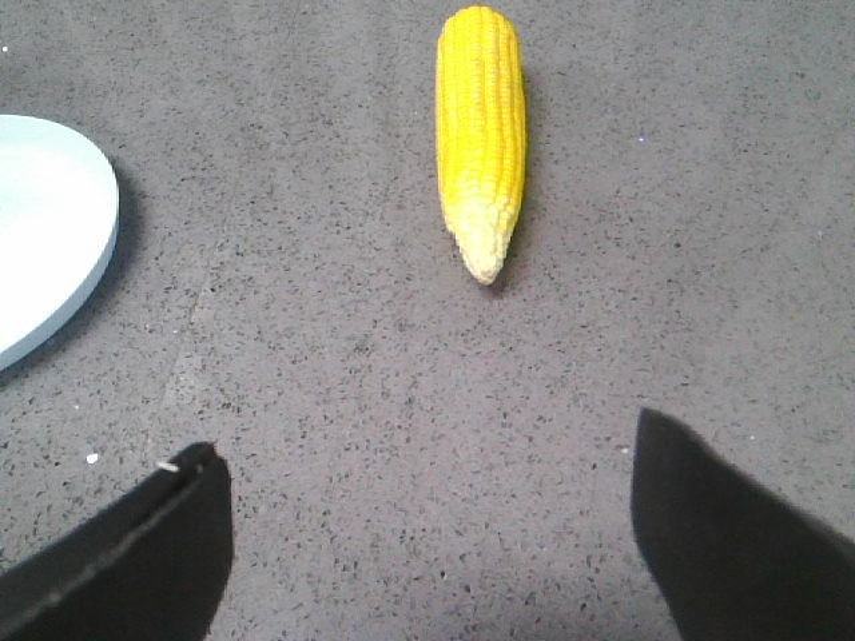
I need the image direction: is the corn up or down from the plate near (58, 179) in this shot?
up

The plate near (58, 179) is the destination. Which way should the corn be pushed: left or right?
left

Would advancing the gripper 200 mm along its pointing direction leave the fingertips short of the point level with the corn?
yes

